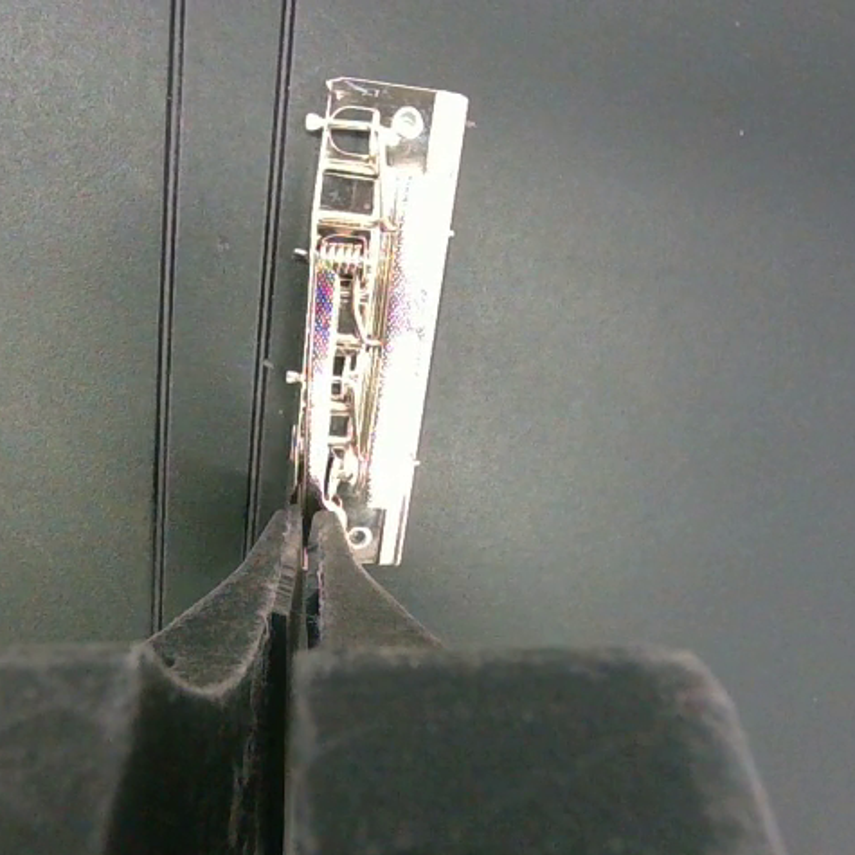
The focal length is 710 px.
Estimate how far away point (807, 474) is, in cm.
17.9
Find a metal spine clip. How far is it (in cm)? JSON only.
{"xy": [391, 139], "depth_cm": 13.5}
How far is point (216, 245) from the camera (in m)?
0.135
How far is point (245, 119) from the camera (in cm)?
13.0
